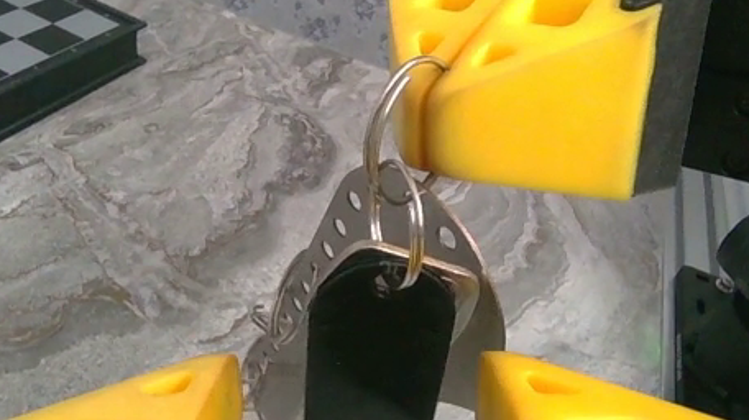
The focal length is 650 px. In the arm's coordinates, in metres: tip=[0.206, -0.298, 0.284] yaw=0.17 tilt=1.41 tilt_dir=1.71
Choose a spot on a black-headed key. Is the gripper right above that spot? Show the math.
Black-headed key: pixel (381, 363)
Spot straight below the gripper: (352, 405)
Error right in the image ≈ 0.004 m
Error up in the image ≈ 0.005 m
Image right, in the arm's axes = (cos(yaw), sin(yaw)) = (cos(0.17), sin(0.17)) = (0.986, 0.169)
Image up, in the arm's axes = (-sin(yaw), cos(yaw)) = (-0.169, 0.986)
Move = error right × image right + error up × image up = 0.004 × (0.986, 0.169) + 0.005 × (-0.169, 0.986) = (0.003, 0.006) m
New position = tip + move = (0.206, -0.298) + (0.003, 0.006) = (0.209, -0.292) m
Length of the move = √(0.003² + 0.006²) = 0.007 m
Lined up (within 0.02 m)? 0.007 < 0.02, so yes
